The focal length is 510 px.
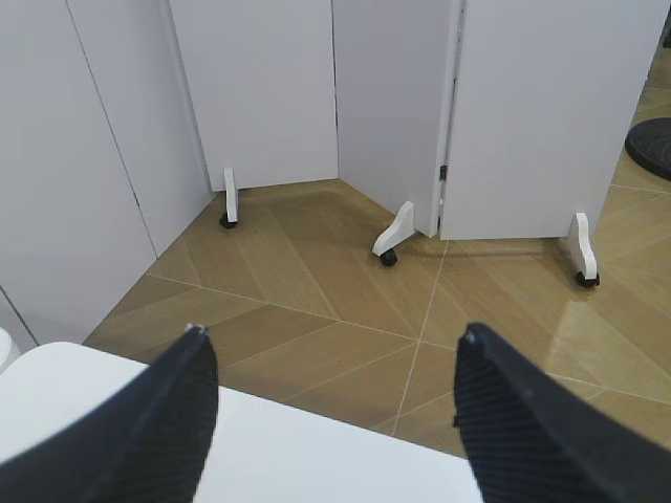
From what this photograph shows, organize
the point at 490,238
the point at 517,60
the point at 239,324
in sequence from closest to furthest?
the point at 517,60
the point at 239,324
the point at 490,238

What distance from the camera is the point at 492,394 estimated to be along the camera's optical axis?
0.10m

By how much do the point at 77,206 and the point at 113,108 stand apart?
236mm

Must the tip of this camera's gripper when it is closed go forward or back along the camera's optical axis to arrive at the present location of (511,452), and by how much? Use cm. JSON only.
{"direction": "back", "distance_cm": 3.3}

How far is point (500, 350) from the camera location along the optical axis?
0.10m

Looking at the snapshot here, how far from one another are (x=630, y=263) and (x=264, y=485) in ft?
4.45

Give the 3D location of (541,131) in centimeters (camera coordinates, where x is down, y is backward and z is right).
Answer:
(-22.6, -117.3, 46.1)

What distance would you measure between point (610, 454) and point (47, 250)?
1.17 m

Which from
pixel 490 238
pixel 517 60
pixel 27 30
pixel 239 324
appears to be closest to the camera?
pixel 27 30

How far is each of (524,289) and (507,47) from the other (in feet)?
1.94

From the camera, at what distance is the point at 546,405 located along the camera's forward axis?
8.2 centimetres

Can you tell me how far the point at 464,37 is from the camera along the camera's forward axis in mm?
1032

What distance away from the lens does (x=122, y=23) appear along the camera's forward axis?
3.741ft

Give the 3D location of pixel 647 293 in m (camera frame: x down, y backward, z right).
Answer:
(0.154, -1.274, 0.759)

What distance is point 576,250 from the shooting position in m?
1.32

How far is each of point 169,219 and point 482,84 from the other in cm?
92.0

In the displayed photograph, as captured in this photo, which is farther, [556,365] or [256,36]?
[256,36]

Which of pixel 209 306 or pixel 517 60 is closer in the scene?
pixel 517 60

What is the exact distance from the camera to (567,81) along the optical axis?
43.09 inches

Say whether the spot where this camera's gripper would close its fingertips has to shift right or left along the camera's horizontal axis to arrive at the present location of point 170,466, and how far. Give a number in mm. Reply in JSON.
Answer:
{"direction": "left", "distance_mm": 28}

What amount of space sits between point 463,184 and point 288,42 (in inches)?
22.56

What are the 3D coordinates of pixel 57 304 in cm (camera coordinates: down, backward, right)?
(15.5, -109.9, -59.5)

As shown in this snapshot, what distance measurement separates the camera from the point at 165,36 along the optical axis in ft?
4.27

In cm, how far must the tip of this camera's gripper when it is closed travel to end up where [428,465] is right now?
19.4

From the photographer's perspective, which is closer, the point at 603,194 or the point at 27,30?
the point at 27,30

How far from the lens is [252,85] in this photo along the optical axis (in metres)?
1.39

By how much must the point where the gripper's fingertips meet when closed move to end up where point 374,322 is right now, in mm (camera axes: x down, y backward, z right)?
(193, -1110, 89)
